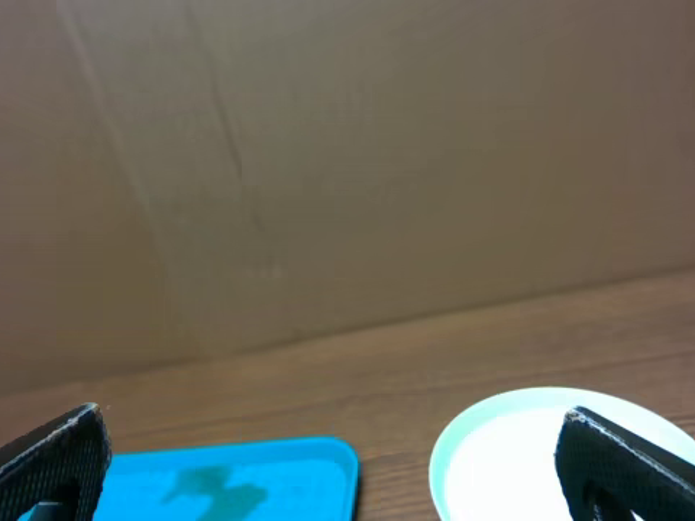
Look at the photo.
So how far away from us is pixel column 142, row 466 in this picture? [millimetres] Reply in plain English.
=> In this image, the depth of pixel column 142, row 466 is roughly 489 mm.
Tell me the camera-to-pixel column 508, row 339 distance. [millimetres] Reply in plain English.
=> In this image, the depth of pixel column 508, row 339 is roughly 551 mm.
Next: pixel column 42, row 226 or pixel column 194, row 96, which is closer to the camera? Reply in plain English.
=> Between pixel column 42, row 226 and pixel column 194, row 96, the lens is nearest to pixel column 194, row 96.
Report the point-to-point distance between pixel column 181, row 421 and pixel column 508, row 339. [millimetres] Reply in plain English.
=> Measured point to point, pixel column 181, row 421 and pixel column 508, row 339 are 403 mm apart.
